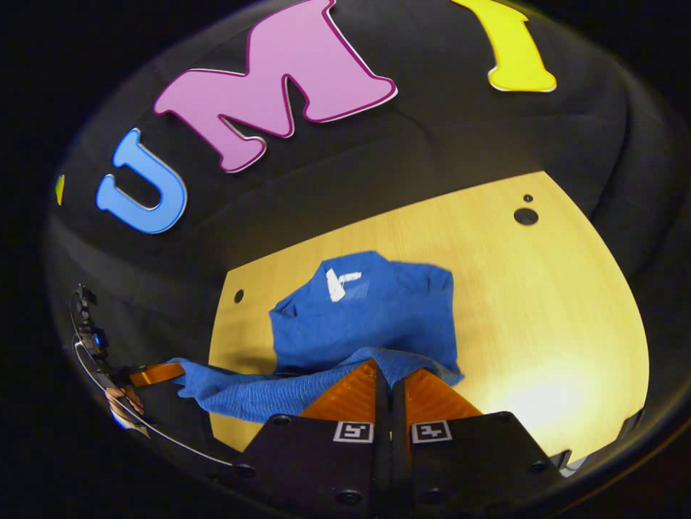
Question: Please tell me whether the surface at column 394, row 359 or the surface at column 376, row 199 is farther from the camera.
Answer: the surface at column 376, row 199

Question: how far away is the surface at column 515, row 261 from the camera in this shot
A rough figure will do.
Answer: 34 cm

Question: What is the depth value of the surface at column 187, row 321? A rough figure will do.
Answer: 81 cm

Question: What depth would a depth sensor at the camera report for the surface at column 384, row 392? A rough figure will do.
Answer: 9 cm

Question: depth of the surface at column 348, row 129
A rough figure will do.
Answer: 32 cm

Question: How far off is the surface at column 308, row 263 from whoever took this picture? A rough figure will do.
Answer: 61 cm

Question: What is the Euclidean distance between the surface at column 308, row 263 and the surface at column 384, row 392? A rough figure will do.
Answer: 54 cm

